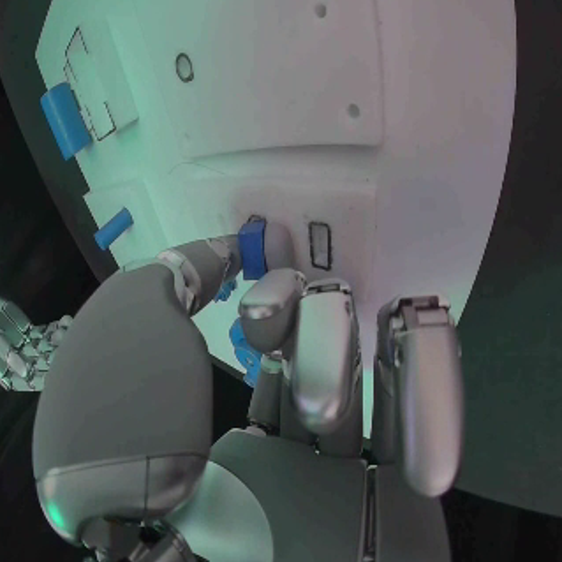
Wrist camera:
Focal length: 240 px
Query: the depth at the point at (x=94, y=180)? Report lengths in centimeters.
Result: 22.3 cm
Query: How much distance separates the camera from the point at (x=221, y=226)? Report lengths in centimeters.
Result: 15.5 cm
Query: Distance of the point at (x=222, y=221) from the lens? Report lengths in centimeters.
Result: 15.1 cm
